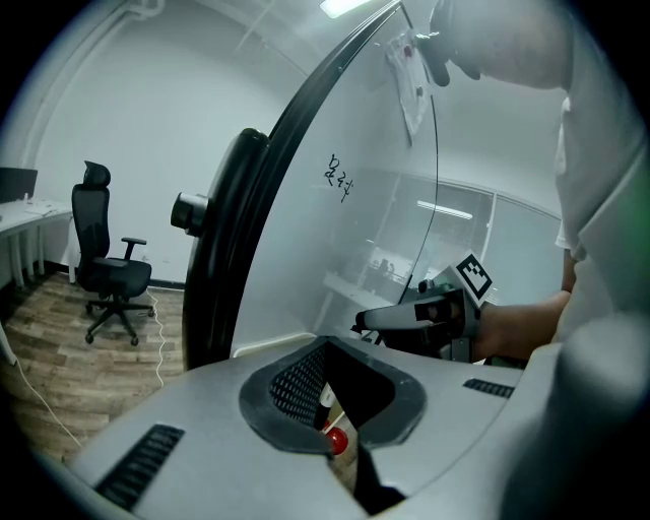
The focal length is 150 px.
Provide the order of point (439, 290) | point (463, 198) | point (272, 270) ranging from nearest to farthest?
point (272, 270) < point (439, 290) < point (463, 198)

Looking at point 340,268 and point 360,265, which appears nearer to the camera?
point 340,268

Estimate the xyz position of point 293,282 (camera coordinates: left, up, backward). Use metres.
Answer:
(0.032, -0.021, -0.151)

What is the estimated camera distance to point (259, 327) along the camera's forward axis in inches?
5.36

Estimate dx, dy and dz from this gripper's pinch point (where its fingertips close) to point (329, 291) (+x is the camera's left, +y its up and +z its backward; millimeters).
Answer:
(2, 11, -104)

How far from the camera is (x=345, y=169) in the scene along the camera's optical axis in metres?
0.148

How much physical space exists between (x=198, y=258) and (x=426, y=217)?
95.6 centimetres

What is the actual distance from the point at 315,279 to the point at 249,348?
10.2 cm

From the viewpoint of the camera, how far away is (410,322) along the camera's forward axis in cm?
16.0

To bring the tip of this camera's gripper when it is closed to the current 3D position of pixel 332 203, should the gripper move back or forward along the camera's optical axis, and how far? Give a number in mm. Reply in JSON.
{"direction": "forward", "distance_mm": 43}

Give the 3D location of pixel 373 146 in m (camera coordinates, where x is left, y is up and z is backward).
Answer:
(-0.063, 0.150, -0.168)

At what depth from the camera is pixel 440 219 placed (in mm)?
1518

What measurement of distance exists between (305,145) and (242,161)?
0.191 feet

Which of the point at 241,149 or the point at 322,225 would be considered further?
the point at 322,225

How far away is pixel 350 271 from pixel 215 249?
0.644 ft

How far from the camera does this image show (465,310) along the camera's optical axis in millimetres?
136

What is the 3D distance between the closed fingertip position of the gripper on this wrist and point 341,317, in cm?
18.4

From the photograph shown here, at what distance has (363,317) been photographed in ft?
0.596

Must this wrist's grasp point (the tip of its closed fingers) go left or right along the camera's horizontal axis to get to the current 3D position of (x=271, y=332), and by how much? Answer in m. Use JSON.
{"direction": "left", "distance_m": 0.065}

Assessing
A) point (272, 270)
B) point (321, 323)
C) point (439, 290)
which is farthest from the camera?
point (321, 323)

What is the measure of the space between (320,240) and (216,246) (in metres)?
0.101

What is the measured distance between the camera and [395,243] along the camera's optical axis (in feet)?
1.290

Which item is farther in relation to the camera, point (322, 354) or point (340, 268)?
point (340, 268)

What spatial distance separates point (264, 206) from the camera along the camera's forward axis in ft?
0.321

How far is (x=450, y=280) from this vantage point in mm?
167

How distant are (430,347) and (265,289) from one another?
23.1cm

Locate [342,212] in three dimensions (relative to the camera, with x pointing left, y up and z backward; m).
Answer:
(-0.020, 0.056, -0.171)
